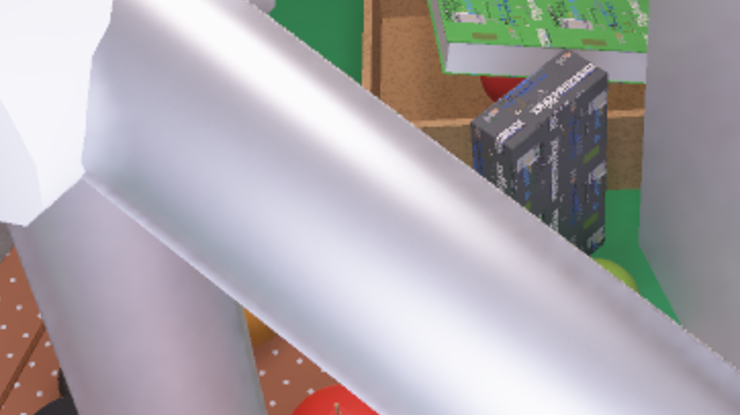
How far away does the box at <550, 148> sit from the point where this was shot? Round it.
about 105 cm
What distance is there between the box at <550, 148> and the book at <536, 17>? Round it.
about 18 cm
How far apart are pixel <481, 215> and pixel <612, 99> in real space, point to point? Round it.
about 77 cm
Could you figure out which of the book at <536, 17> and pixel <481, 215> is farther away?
the book at <536, 17>
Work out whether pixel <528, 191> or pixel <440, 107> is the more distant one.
pixel <440, 107>
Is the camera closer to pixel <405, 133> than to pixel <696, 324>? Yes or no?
yes
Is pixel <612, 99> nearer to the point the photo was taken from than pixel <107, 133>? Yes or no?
no
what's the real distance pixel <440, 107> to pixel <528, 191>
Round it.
about 23 cm
